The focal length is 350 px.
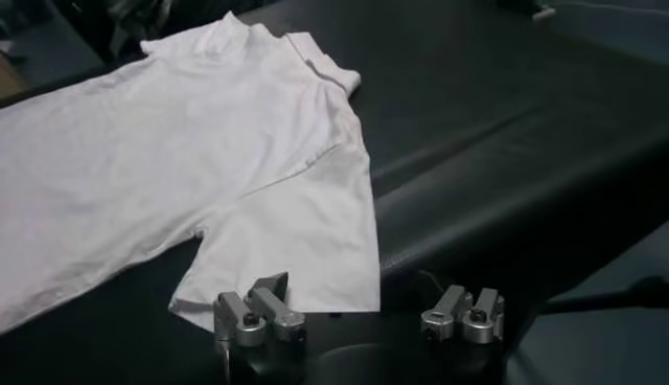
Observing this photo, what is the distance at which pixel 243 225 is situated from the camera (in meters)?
0.296

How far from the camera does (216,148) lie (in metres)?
0.379

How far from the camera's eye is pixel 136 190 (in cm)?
35.9

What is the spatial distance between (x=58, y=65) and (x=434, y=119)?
360.6 cm

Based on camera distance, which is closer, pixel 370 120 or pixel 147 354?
pixel 147 354

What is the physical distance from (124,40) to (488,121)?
1.788 metres

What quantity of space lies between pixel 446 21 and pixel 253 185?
0.343 meters

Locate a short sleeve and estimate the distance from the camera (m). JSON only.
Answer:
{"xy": [303, 246], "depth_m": 0.273}

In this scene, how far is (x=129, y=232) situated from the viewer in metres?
0.322

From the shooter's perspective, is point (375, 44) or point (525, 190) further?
point (375, 44)

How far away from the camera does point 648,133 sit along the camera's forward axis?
0.281m

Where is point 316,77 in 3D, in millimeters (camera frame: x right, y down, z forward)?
(-25, -148, 423)

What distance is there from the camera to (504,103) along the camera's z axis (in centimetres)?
33.7

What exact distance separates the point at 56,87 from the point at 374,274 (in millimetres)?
636

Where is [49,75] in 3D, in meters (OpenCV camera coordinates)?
(-2.295, -0.981, 2.727)

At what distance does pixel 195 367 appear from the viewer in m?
0.237

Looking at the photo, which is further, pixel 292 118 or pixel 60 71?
pixel 60 71

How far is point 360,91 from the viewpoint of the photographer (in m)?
0.395
